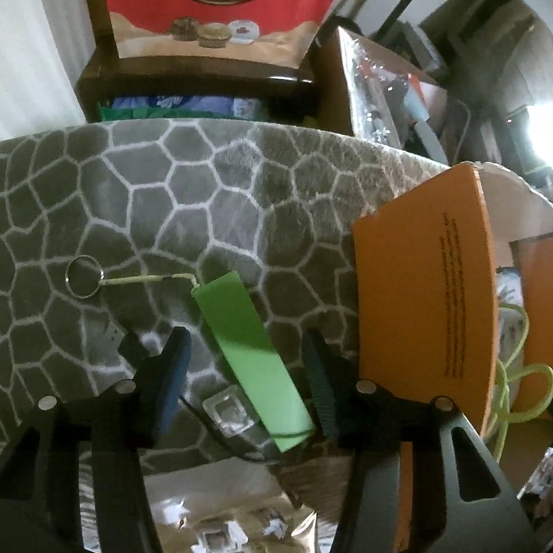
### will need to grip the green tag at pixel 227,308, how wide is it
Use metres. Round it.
0.02 m, roughly.

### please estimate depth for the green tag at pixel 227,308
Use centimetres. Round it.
Somewhere near 12 cm.

